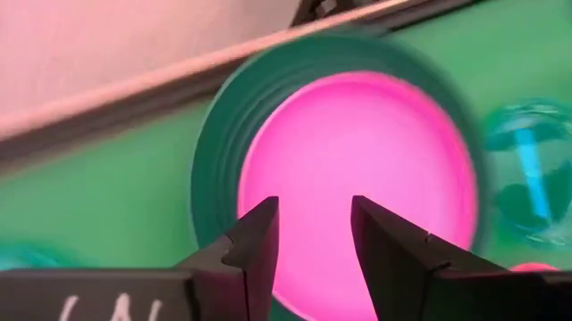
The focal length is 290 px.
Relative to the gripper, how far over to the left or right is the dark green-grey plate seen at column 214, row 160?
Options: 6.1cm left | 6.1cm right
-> 6.1cm left
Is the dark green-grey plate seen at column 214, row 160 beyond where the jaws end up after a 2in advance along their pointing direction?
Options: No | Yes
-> Yes
